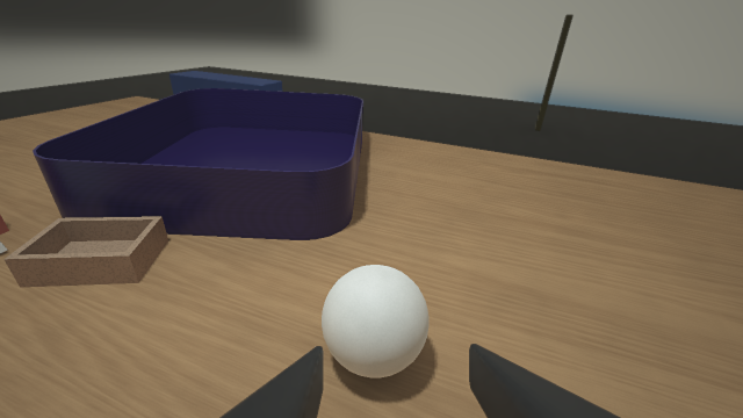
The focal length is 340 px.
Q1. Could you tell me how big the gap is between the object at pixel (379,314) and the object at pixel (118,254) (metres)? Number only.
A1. 0.143

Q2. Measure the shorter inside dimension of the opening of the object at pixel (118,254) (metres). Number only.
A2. 0.043

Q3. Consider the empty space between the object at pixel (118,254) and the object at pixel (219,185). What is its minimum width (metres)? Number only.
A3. 0.010

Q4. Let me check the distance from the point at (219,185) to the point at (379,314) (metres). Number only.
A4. 0.180

